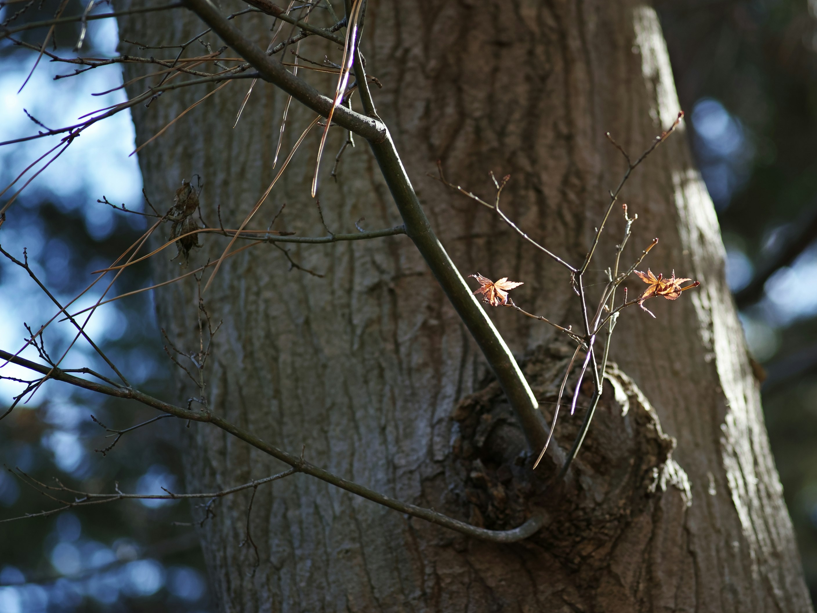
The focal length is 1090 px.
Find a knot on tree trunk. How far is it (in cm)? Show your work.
Location: (589, 480)
Opposite edges: (451, 455), (683, 471)
Size in the image = sqrt((683 - 451)**2 + (471 - 455)**2) = 233 px
Real size ~ 16.0 cm
Depth = focal length * real size / size in the image = 1090 * 16.0 / 233 = 74.8 cm
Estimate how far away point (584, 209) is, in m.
0.864
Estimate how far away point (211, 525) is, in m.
0.831
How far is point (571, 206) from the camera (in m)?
0.861
